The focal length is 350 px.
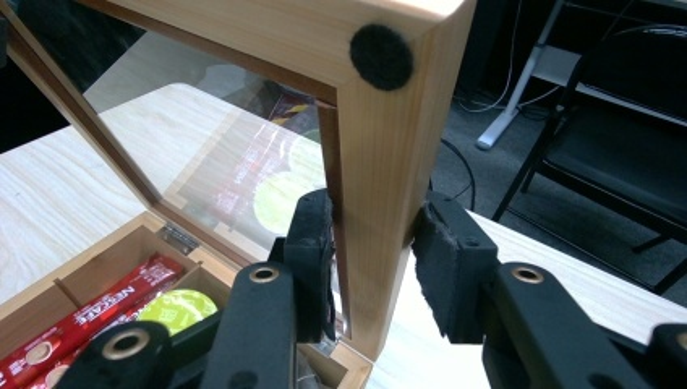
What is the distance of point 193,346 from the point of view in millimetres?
63

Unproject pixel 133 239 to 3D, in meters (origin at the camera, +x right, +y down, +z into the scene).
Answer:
(-0.174, 0.038, 0.292)

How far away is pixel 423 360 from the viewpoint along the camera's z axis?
30.6cm

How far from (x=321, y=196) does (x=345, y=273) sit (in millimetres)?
46

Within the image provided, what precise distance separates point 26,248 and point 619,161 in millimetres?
1197

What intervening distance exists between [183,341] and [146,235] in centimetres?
27.6

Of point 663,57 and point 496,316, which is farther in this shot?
point 663,57

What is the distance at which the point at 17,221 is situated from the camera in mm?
375

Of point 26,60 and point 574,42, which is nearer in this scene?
point 26,60

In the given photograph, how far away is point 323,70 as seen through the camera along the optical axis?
62mm

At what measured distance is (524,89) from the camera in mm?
1731

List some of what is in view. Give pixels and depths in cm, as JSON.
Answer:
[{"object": "rail", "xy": [381, 136], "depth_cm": 6.8}]

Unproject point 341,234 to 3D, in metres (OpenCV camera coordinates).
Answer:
(-0.001, 0.012, 0.101)

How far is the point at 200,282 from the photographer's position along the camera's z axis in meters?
0.278

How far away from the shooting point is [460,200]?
1383mm

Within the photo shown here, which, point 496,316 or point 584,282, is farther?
point 584,282

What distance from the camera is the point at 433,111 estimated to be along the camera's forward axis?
6.7cm

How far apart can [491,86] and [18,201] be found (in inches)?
79.71
